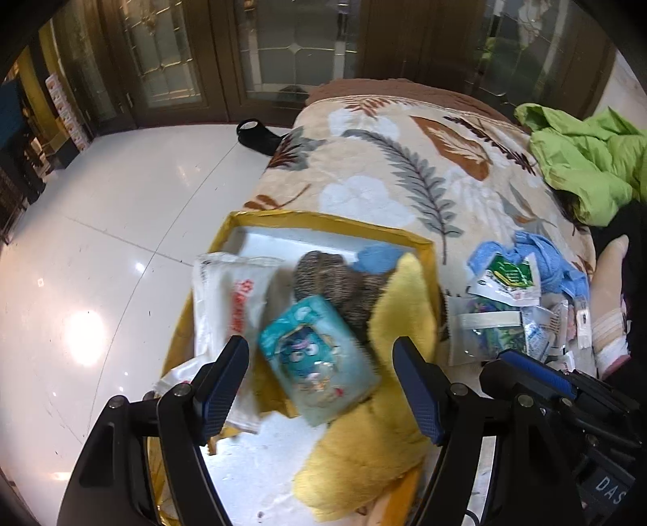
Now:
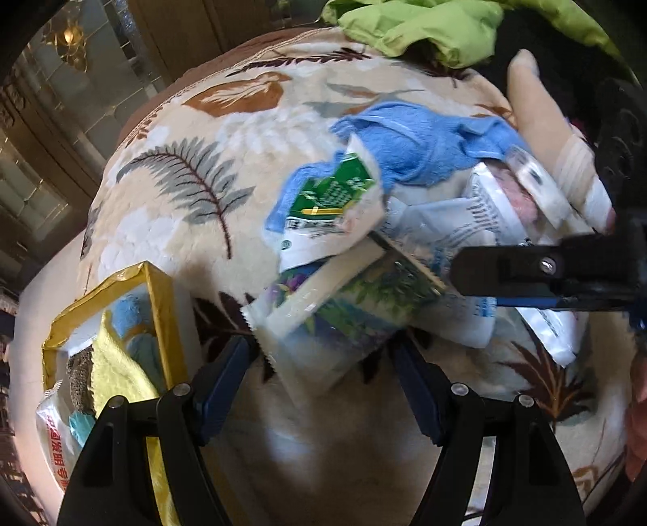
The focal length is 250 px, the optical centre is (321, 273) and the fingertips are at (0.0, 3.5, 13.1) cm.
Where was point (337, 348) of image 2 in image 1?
[482, 349]
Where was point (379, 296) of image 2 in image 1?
[508, 342]
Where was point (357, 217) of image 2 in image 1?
[523, 296]
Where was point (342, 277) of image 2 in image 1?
[503, 323]
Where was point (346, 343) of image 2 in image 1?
[486, 350]
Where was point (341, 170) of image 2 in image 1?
[520, 266]
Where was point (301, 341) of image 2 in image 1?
[472, 336]
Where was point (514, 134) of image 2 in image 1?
[587, 288]
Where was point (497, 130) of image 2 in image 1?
[580, 281]
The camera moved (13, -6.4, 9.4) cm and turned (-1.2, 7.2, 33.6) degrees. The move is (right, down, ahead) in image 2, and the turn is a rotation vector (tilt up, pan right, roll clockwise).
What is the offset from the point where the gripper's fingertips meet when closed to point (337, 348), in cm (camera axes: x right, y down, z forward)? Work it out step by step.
In image 1: (482, 349)
Lens distortion: too large to triangulate
Depth: about 11.7 cm
Right of the camera = (x - centre x) * depth / focal length = (337 - 321) * 11.7 / 250 = 0.7 cm
Down from the camera = (y - centre y) * depth / focal length = (348 - 273) * 11.7 / 250 = 3.5 cm
From the fingertips = (right, down, depth) - fingertips = (0.7, 3.5, 11.7) - (0.0, 3.5, 13.1) = (0.7, 0.0, -1.4) cm
Between the fingers? yes
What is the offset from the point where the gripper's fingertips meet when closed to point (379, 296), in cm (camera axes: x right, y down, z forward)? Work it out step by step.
In image 1: (508, 342)
Lens distortion: too large to triangulate
Depth: about 11.1 cm
Right of the camera = (x - centre x) * depth / focal length = (379 - 321) * 11.1 / 250 = 2.6 cm
Down from the camera = (y - centre y) * depth / focal length = (296 - 273) * 11.1 / 250 = 1.0 cm
From the fingertips = (right, down, depth) - fingertips = (2.6, 1.0, 11.1) - (0.0, 3.5, 13.1) = (2.6, -2.5, -2.0) cm
Between the fingers? no
